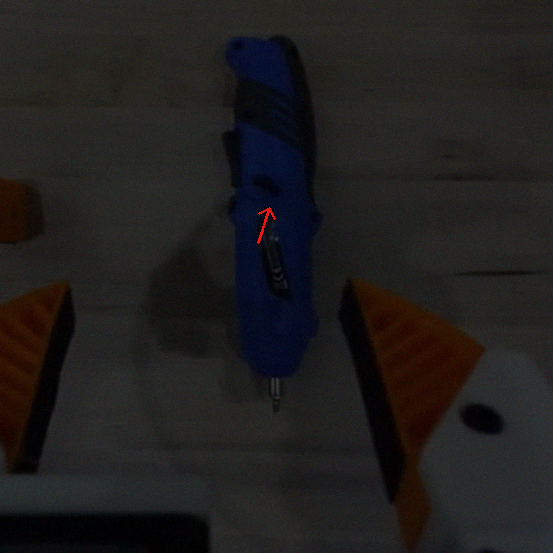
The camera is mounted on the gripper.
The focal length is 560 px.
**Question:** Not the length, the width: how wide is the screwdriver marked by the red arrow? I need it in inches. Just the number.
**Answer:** 2.1

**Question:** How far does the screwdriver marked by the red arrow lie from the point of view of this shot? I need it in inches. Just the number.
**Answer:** 12.7

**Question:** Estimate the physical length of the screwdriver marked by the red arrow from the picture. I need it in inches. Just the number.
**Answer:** 7.9

